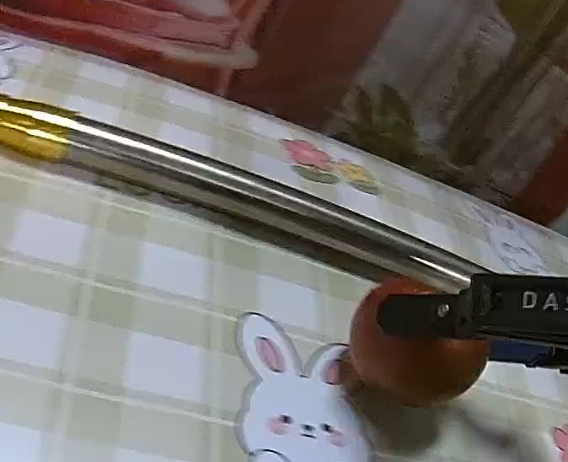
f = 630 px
The spot at [455, 335] vs the spot at [543, 308], which is nearer the lens?

spot at [543, 308]

The spot at [465, 284] vs the spot at [115, 335], which is nearer the lens?

spot at [115, 335]

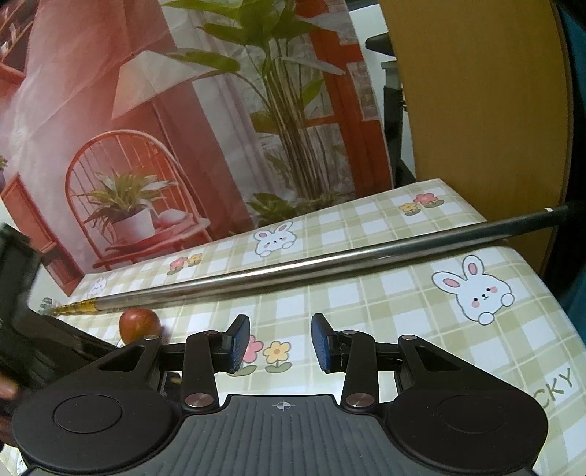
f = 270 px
The spot at [286, 154] vs the spot at [467, 262], which is nearer the lens?

spot at [467, 262]

The spot at [164, 326] vs the spot at [130, 327], which is nearer the lens?

spot at [130, 327]

